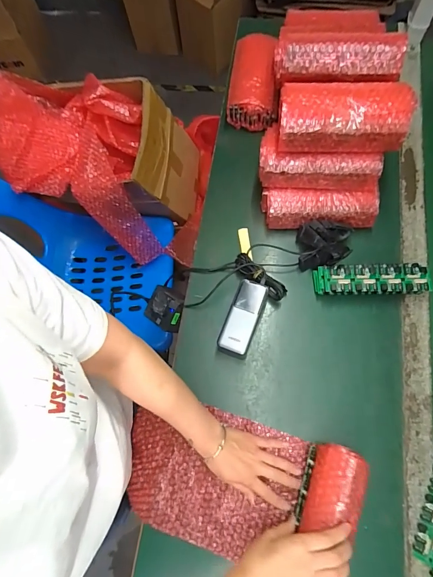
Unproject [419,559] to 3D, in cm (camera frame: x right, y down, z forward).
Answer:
(29.7, 39.8, 48.3)

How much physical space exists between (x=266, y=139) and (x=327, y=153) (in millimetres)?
113

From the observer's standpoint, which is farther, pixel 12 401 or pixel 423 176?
pixel 423 176

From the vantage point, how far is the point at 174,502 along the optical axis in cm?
52.5

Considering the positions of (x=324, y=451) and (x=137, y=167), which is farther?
(x=137, y=167)

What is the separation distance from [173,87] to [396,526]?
2193mm

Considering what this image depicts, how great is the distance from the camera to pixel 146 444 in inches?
22.49

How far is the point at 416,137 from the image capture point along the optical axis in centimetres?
75.4

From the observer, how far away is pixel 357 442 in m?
0.558

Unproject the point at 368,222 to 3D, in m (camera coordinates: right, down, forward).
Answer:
(0.290, -0.125, 0.660)

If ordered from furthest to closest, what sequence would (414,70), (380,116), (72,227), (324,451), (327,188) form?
(72,227)
(414,70)
(327,188)
(380,116)
(324,451)

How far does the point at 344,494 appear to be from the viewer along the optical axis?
45.6cm

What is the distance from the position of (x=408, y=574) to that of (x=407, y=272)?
18.32 inches

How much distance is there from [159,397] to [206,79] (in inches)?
79.66

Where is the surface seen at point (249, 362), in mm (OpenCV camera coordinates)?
(60, 133, 609)

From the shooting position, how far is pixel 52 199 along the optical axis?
1051mm

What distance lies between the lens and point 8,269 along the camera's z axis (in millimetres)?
265

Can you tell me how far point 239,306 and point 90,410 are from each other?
0.330 metres

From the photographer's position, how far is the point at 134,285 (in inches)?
40.59

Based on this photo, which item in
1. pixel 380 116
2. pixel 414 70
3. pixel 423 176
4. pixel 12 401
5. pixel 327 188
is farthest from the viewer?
pixel 414 70

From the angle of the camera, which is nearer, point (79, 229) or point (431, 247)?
point (431, 247)

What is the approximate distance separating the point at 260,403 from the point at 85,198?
2.091 feet

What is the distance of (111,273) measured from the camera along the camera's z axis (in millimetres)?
1038
